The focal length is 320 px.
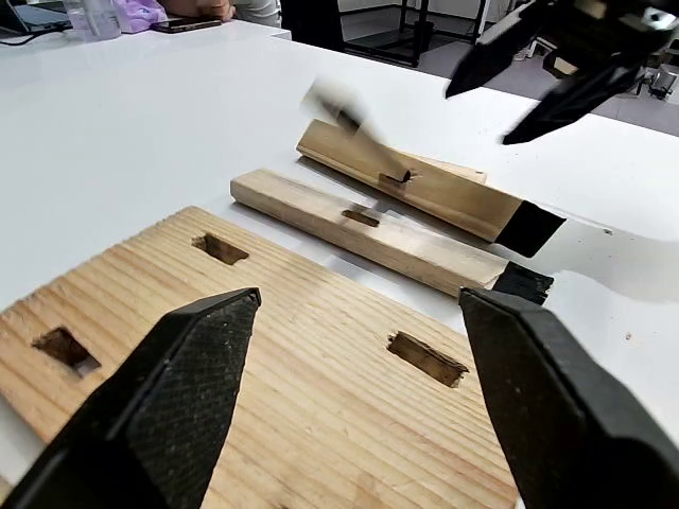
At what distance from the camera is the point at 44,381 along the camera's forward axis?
0.134 m

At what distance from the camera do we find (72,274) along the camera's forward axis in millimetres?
178

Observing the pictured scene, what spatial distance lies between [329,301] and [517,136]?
153 millimetres

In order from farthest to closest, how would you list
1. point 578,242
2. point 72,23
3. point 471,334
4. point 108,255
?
point 72,23 → point 578,242 → point 108,255 → point 471,334

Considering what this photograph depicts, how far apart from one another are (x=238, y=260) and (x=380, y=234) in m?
0.097

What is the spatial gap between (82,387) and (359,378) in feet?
0.383

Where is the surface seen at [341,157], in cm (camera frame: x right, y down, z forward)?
(-0.7, -11.0, 30.0)

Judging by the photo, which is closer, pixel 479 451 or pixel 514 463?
pixel 514 463

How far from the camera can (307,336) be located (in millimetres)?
160

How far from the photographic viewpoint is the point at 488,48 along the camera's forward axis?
0.201m

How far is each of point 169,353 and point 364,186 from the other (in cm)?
27.2

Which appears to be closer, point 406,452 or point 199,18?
point 406,452

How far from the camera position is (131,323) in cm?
15.6

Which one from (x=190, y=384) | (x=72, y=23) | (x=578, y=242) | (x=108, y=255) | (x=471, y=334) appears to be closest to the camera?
(x=190, y=384)

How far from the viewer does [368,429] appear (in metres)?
0.129

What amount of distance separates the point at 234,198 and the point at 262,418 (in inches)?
8.28

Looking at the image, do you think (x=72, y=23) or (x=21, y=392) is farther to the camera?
(x=72, y=23)

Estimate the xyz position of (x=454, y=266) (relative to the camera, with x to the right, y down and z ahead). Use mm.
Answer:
(69, -5, 208)

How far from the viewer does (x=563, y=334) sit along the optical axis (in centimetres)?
6.2

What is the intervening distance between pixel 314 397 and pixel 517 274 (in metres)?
0.149

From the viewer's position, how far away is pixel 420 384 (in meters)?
0.146

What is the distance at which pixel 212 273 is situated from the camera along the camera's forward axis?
0.612 feet

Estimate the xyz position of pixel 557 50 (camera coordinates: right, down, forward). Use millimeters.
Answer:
(133, -143, 204)
